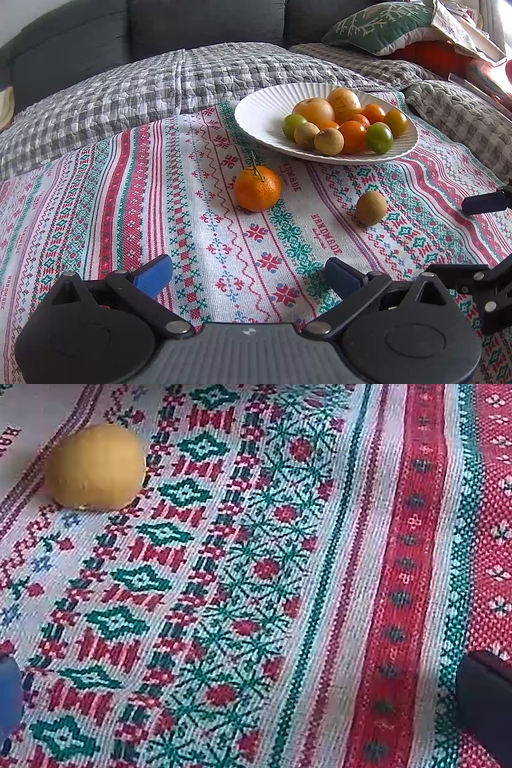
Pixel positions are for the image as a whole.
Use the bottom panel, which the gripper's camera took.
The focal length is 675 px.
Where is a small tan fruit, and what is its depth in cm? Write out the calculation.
Location: (96, 480)
Edge pixels: (46, 466), (146, 466)
Apparent size = 146 - 46 = 100 px
Physical size ≈ 3.0 cm
Distance = focal length · physical size / apparent size = 675 · 3.0 / 100 = 20.2 cm
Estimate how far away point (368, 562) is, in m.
0.182
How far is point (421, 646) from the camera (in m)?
0.163
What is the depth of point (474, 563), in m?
0.183
